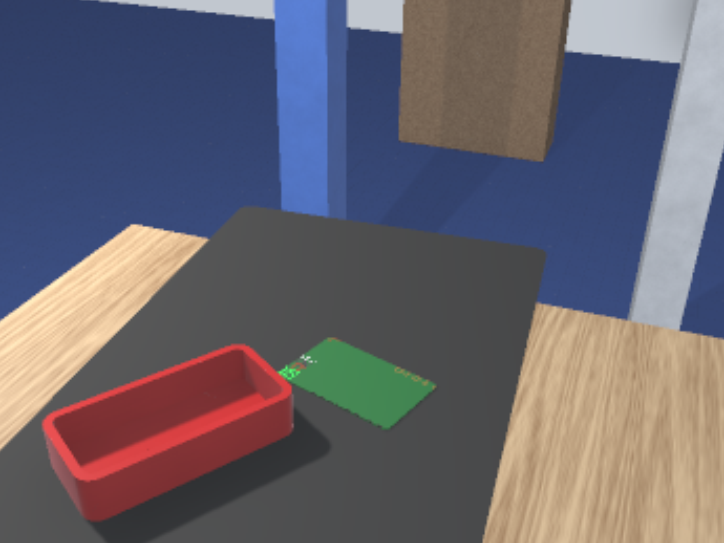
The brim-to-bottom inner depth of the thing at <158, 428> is 0.02 m.
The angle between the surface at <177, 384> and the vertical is 1 deg.
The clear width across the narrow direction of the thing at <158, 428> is 0.05 m.
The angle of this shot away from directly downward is 60 deg.
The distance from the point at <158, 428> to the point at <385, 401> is 0.13 m.
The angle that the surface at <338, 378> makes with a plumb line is 90 deg.
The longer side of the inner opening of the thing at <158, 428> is 0.11 m.
